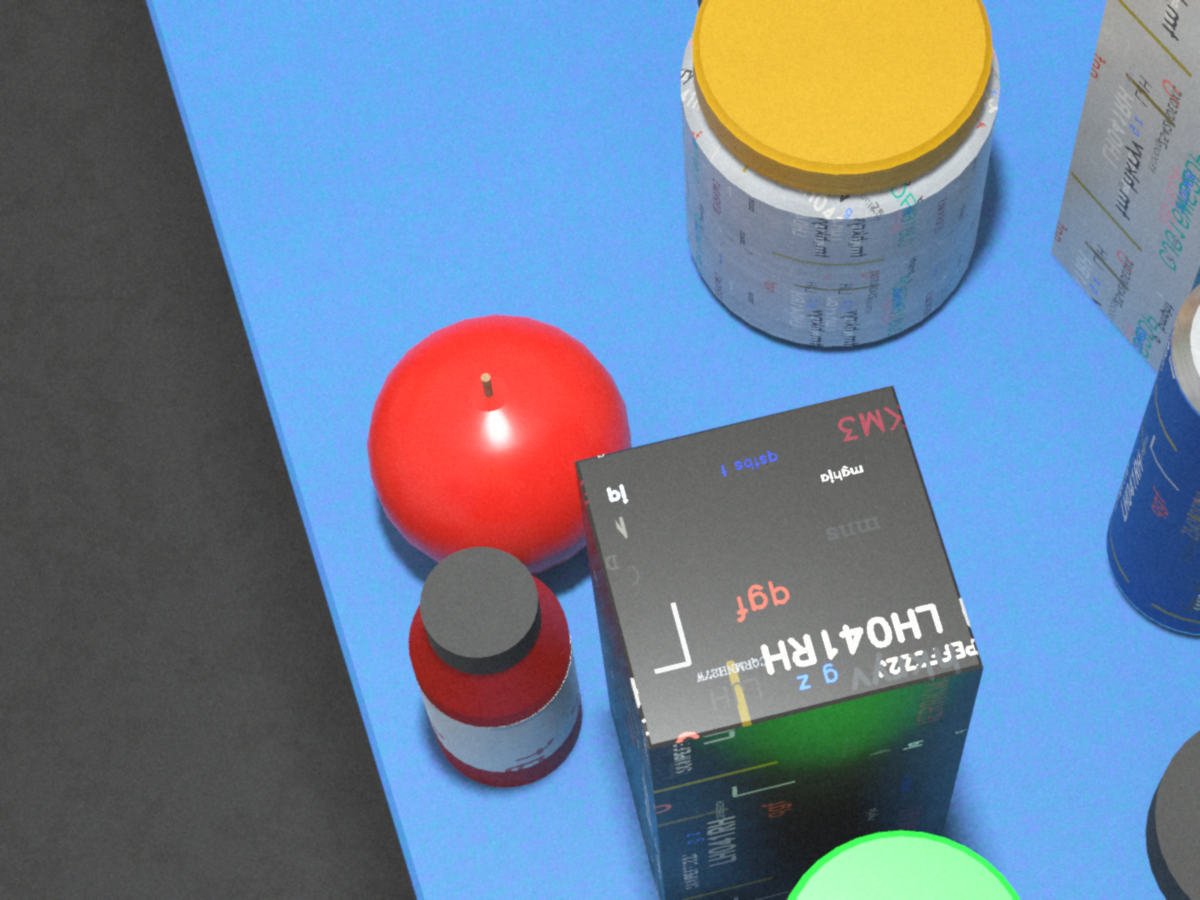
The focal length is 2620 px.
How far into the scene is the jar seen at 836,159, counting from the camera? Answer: about 27.4 inches
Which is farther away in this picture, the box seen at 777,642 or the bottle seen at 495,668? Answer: the bottle
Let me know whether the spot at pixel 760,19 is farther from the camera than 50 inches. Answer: no
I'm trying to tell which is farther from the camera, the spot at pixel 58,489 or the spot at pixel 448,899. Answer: the spot at pixel 58,489
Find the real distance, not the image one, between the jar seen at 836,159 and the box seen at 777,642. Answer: about 7.0 inches
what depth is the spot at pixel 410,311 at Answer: about 31.5 inches
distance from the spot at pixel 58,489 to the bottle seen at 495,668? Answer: about 43.3 inches
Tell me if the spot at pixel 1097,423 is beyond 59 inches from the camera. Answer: no
